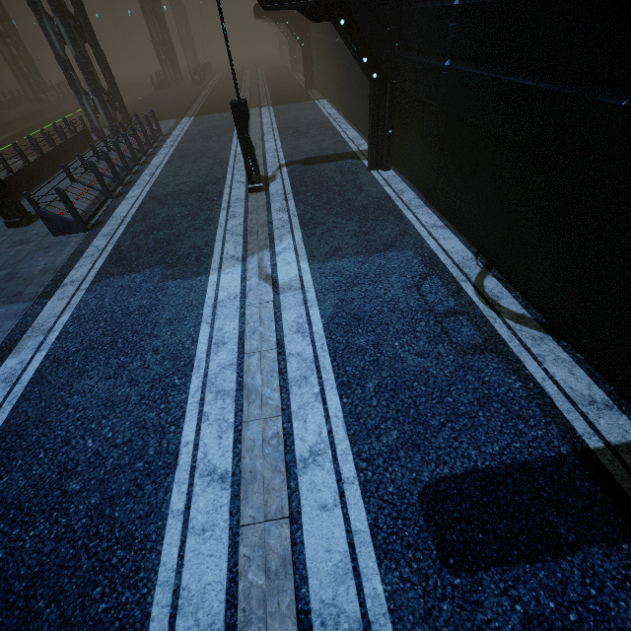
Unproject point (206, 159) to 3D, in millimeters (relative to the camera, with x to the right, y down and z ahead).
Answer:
(-4654, -6675, 13477)

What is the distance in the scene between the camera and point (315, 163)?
1191cm

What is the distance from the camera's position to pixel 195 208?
32.3ft

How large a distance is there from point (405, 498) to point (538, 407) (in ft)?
7.26

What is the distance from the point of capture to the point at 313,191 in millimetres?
9992

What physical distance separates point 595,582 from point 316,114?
20311mm

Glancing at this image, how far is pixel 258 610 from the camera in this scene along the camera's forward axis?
2.97 meters

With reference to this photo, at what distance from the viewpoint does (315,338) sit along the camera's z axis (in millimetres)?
5438

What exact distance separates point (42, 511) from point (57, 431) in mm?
1121

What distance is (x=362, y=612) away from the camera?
2.91 metres

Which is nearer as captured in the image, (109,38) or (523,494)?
(523,494)

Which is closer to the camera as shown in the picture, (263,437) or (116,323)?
(263,437)

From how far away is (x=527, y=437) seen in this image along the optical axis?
12.9 feet

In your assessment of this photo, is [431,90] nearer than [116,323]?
No

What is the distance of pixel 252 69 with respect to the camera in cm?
3781

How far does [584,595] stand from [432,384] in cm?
244

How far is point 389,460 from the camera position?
12.7ft

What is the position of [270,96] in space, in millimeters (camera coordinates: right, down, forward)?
(-3330, -16286, 23422)

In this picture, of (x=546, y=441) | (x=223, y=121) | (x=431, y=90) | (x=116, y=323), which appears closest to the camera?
(x=546, y=441)

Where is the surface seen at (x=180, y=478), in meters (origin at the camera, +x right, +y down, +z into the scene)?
(-1.68, 2.03, 3.93)

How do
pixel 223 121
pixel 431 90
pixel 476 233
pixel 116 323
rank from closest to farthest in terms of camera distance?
pixel 116 323, pixel 476 233, pixel 431 90, pixel 223 121

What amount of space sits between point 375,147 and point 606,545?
10.7 metres

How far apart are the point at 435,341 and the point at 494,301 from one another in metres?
1.56
